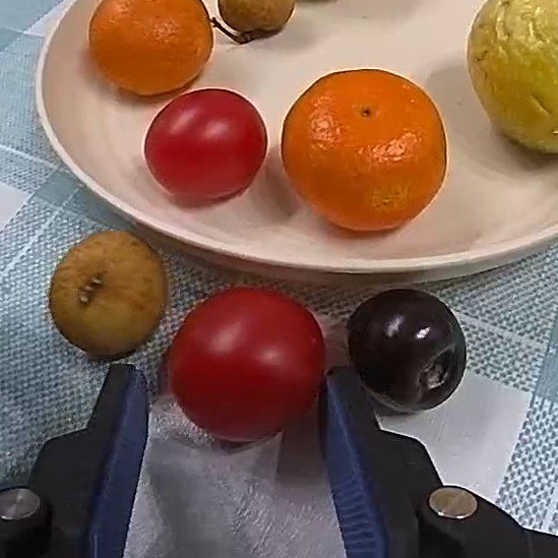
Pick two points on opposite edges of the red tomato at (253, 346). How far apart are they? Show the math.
Actual size: about 3.3 cm
Opposite edges: (216, 437), (276, 291)
Apparent size = sqrt((276 - 216)^2 + (437 - 291)^2) = 158 px
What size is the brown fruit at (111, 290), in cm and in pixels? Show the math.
Actual size: about 3.0 cm
Opposite edges: (72, 344), (145, 244)
Apparent size = sqrt((145 - 72)^2 + (344 - 244)^2) = 124 px
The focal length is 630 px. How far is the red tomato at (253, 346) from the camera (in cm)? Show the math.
Distance from the camera = focal length * actual size / apparent size = 630 * 3.3 / 158 = 13.2 cm
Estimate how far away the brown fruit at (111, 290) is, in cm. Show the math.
Distance from the camera = focal length * actual size / apparent size = 630 * 3.0 / 124 = 15.2 cm
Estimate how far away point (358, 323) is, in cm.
13.1
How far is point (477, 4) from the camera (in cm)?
23.7
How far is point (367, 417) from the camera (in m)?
0.10
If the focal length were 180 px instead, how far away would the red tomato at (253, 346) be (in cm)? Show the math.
Distance from the camera = focal length * actual size / apparent size = 180 * 3.3 / 158 = 3.8 cm
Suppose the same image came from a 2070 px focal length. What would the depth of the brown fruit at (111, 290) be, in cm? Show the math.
Distance from the camera = focal length * actual size / apparent size = 2070 * 3.0 / 124 = 50.1 cm
